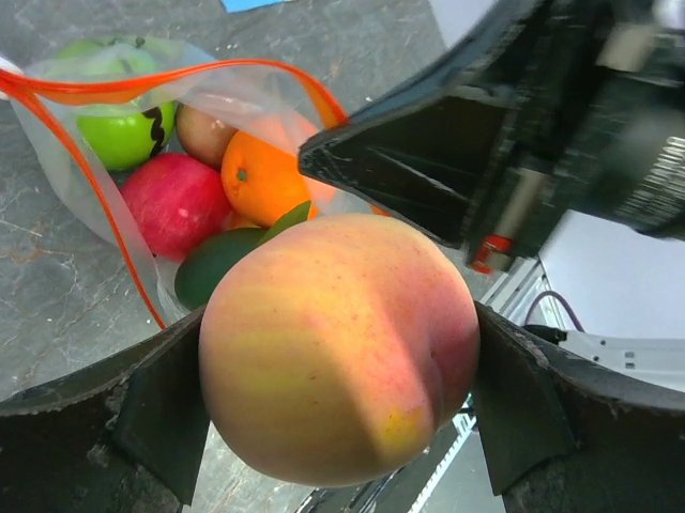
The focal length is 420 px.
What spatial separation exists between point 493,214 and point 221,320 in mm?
93

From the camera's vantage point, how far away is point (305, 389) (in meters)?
0.09

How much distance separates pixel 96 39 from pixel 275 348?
1.132 feet

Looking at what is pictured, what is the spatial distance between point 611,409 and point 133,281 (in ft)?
1.06

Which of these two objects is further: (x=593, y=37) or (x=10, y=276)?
(x=10, y=276)

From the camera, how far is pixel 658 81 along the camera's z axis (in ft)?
0.30

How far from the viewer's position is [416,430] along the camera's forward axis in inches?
3.71

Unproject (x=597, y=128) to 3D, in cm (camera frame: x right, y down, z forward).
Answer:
(6.4, -3.3, 10.6)

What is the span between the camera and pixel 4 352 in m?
0.26

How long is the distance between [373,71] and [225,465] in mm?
471

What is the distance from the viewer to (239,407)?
0.304ft

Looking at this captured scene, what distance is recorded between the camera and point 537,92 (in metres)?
0.11

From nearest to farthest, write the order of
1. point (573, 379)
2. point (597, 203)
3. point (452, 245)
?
point (573, 379)
point (597, 203)
point (452, 245)

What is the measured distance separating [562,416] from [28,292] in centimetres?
31.6

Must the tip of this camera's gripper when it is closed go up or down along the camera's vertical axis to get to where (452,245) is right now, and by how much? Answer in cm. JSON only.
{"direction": "up", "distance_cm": 2.3}

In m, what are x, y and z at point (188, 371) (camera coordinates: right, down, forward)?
(-0.043, 0.031, 0.112)

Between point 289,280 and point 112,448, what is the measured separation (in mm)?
46

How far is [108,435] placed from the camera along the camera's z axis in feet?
0.24

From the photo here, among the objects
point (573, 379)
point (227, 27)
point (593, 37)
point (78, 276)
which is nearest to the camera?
point (573, 379)

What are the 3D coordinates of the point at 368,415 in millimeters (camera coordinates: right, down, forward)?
(4, 34, 89)

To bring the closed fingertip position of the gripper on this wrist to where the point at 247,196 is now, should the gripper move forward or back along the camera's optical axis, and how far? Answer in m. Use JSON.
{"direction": "forward", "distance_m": 0.110}

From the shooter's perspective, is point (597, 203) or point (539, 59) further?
point (597, 203)

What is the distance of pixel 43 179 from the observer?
0.28 metres

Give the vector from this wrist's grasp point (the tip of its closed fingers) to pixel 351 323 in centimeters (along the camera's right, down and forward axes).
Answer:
(0.3, -0.4, -5.8)

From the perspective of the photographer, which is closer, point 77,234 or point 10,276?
point 10,276

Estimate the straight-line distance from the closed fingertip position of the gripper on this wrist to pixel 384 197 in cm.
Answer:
5.5

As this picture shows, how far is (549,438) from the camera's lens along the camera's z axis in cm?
8.3
